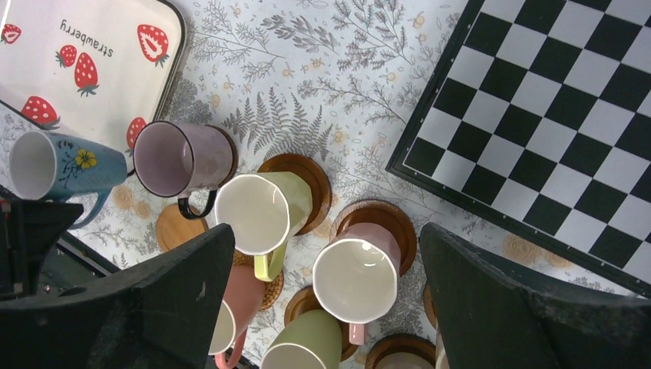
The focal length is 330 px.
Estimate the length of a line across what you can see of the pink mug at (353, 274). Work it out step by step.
Actual size ≈ 8.3 cm
Opposite edges: (322, 250), (392, 304)
Apparent size = √((392 - 322)² + (304 - 250)²) = 88 px
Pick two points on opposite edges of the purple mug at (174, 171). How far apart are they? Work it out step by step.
Actual size ≈ 9.4 cm
Opposite edges: (162, 197), (197, 125)
Apparent size = √((197 - 162)² + (197 - 125)²) = 80 px
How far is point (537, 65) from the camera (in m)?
0.338
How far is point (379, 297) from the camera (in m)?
0.331
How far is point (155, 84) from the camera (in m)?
0.478
